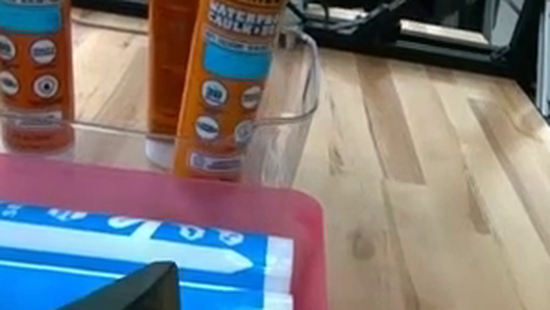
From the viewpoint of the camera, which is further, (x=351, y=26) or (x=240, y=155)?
(x=351, y=26)

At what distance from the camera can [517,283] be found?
16.81 inches

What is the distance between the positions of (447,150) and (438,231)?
0.15 m

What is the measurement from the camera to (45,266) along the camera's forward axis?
1.064 ft

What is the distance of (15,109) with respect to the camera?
0.43m

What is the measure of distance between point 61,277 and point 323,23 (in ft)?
1.90

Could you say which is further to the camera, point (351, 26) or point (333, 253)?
point (351, 26)

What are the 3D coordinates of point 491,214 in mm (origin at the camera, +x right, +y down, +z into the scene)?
(189, 52, 502)

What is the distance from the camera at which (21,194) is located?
370 millimetres

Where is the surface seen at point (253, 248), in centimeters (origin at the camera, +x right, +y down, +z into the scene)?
(-1.1, 5.5, 35.1)

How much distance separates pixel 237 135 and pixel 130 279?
0.923 ft

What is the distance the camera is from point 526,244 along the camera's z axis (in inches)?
18.58

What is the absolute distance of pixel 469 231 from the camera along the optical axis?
1.569ft

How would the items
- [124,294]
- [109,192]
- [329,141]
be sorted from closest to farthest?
[124,294]
[109,192]
[329,141]

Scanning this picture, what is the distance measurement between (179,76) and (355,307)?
216mm

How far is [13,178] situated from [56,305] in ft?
0.32

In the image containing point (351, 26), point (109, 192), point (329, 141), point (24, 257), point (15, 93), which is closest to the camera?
point (24, 257)

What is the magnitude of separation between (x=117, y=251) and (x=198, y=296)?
0.05m

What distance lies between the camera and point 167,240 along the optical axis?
0.34 m

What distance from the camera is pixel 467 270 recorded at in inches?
17.08

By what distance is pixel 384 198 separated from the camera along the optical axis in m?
0.51

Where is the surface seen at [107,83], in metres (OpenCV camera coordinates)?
(-0.164, -0.070, 0.625)

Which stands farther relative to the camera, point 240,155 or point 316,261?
point 240,155
